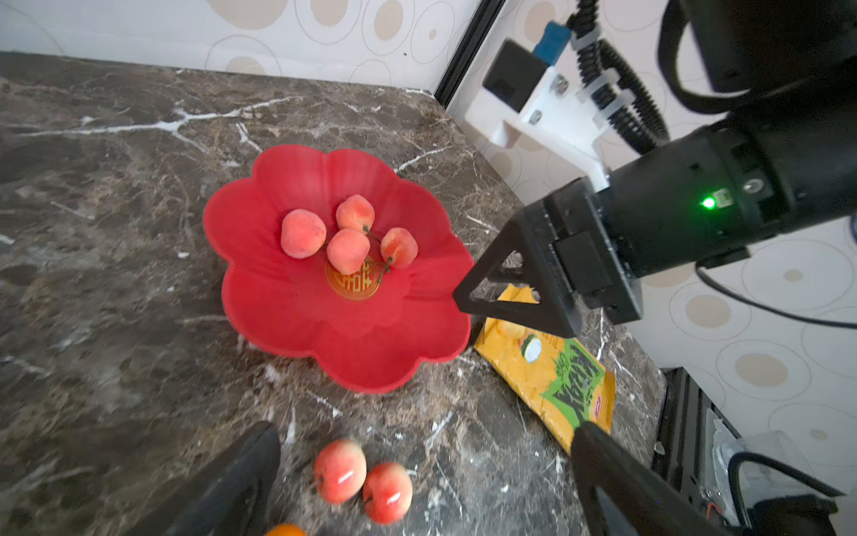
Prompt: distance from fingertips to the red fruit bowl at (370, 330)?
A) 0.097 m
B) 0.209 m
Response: B)

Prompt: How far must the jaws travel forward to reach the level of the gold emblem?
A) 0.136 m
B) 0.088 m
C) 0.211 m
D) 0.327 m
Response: C)

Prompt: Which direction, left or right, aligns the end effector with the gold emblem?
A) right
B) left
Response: B)

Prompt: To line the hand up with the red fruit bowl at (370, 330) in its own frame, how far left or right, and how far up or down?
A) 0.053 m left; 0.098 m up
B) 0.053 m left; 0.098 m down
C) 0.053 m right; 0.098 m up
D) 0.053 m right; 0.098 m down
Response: B)

